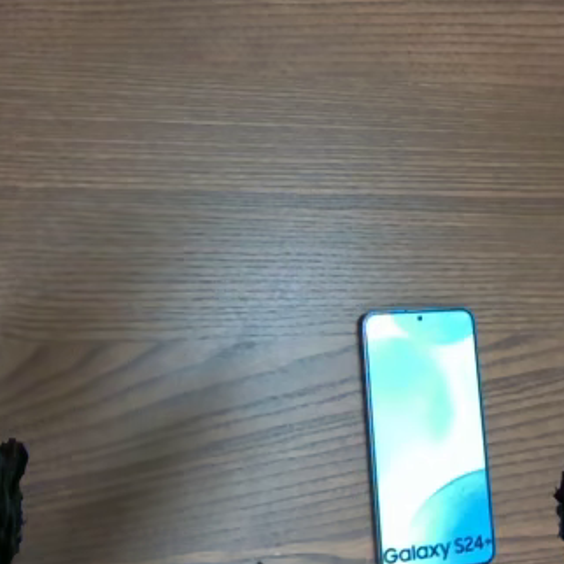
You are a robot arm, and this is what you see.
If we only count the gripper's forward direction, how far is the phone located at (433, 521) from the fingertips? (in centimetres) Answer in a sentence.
Along where the gripper points, the separation between its tips and the phone located at (433, 521) is 17.3 centimetres.
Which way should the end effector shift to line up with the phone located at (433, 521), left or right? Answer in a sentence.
To reach the phone located at (433, 521), the hand has to go right.
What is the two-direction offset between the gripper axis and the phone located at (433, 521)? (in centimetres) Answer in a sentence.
It's 8.2 centimetres right and 20.7 centimetres down in the gripper's frame.
